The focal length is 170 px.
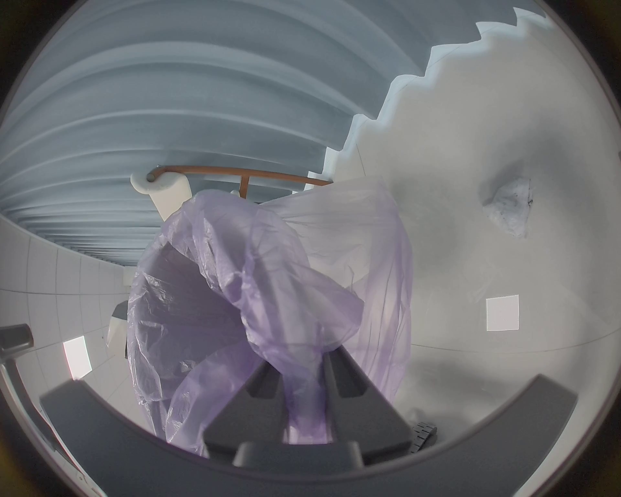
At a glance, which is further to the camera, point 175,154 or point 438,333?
point 175,154

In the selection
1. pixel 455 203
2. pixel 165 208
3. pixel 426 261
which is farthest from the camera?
pixel 165 208

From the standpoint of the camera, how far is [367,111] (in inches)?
16.99

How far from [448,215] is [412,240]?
11.9cm

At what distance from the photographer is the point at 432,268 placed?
37.2 cm

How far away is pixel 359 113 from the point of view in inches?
20.51

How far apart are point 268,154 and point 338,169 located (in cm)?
30.9

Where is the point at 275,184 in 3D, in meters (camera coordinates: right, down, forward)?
(-0.179, -0.337, 0.836)

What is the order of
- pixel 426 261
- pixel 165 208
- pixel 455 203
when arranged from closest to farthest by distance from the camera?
pixel 455 203 < pixel 426 261 < pixel 165 208

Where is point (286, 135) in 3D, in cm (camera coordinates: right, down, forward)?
(-9.9, -47.3, 61.0)

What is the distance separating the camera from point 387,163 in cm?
48.3

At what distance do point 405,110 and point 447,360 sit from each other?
737mm

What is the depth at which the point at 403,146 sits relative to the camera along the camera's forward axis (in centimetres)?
42.5

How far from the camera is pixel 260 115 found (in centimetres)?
43.2

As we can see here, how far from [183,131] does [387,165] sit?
0.73m

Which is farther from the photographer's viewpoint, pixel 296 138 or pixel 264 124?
pixel 296 138

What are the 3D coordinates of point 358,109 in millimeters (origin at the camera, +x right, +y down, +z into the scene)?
(158, -451, 434)

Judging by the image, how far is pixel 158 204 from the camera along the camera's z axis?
0.57 m

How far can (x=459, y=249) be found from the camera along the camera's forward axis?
31.2cm

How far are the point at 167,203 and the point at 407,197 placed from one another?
35.85 inches

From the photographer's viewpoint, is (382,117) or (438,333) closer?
(438,333)

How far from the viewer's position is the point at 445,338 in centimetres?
32.1

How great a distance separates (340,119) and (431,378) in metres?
0.91
